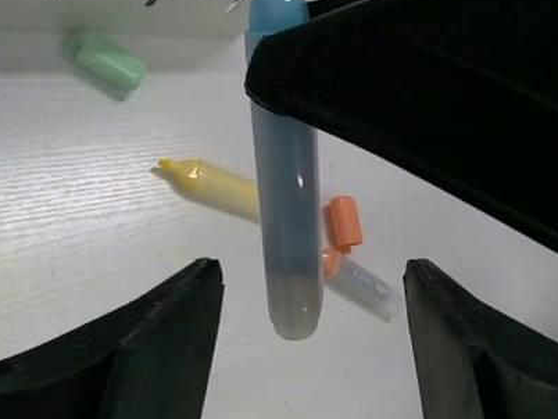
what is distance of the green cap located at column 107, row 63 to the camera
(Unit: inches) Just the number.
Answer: 13.8
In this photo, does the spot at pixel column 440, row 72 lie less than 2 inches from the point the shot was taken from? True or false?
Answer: False.
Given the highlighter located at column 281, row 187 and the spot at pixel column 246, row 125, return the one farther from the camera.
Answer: spot at pixel column 246, row 125
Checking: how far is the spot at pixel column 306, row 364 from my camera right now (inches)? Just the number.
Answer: 15.2
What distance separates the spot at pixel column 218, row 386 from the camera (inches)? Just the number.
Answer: 13.6
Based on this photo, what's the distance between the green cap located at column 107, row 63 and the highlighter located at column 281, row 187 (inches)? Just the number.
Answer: 10.3
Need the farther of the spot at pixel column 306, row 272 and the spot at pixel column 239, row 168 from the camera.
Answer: spot at pixel column 239, row 168
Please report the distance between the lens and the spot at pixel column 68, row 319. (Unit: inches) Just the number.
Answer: 12.1
